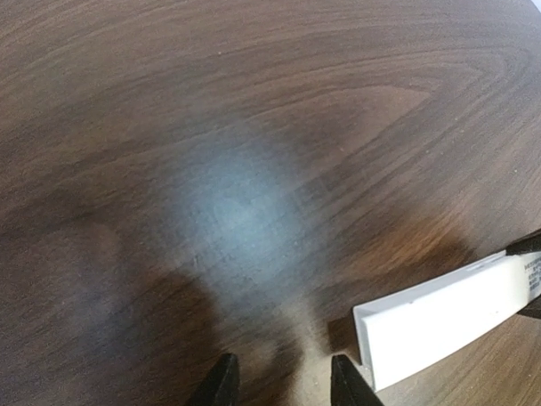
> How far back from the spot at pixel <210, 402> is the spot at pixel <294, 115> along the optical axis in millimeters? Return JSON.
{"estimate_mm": 70}
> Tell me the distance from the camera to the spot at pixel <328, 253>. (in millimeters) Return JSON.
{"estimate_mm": 121}
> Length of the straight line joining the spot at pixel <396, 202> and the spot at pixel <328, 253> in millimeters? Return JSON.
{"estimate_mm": 43}
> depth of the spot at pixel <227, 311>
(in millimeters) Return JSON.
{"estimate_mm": 107}
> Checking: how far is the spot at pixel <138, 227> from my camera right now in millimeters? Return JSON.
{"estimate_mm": 107}
